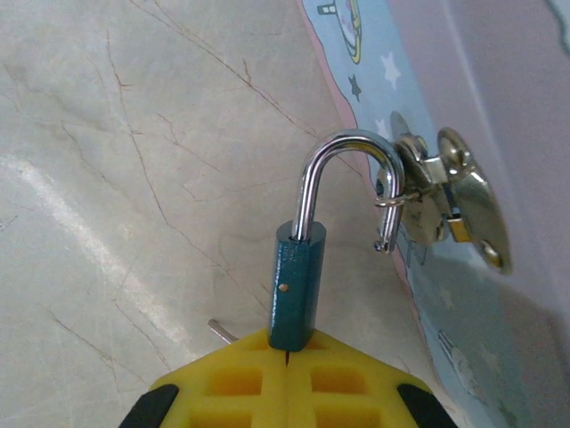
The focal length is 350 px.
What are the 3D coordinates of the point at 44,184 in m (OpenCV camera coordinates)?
(-0.075, -0.010, 0.110)

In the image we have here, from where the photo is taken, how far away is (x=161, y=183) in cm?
11.1

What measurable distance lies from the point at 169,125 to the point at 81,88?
0.029 metres

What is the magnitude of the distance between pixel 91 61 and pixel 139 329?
86mm

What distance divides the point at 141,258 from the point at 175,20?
75 mm

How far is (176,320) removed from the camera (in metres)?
0.116

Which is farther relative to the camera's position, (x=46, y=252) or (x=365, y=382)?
(x=46, y=252)

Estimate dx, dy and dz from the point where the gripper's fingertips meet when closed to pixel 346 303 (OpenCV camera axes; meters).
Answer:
(0.021, -0.005, 0.025)

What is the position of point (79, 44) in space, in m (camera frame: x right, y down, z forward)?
(-0.061, -0.052, 0.106)

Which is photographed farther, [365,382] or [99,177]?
[99,177]

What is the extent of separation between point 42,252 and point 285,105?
9.1cm

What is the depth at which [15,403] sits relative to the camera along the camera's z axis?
4.61 inches

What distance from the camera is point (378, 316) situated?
118mm

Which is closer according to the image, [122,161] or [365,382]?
[365,382]

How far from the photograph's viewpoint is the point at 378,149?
6.8 cm

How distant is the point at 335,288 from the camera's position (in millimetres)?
117

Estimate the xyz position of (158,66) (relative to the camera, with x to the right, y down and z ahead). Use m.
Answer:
(-0.038, -0.046, 0.107)

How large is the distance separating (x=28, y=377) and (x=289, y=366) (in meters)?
0.101

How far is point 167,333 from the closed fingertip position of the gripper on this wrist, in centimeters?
4.6

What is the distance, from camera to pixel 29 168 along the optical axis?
0.358 ft

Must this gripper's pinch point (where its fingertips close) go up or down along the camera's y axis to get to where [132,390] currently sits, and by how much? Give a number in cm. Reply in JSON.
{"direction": "down", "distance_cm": 2.4}

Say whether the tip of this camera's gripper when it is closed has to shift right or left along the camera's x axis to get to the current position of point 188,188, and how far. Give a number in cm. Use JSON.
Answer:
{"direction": "left", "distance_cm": 3.1}

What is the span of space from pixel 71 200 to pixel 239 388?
0.264 feet

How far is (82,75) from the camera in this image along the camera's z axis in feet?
0.350

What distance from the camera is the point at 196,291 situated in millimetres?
115
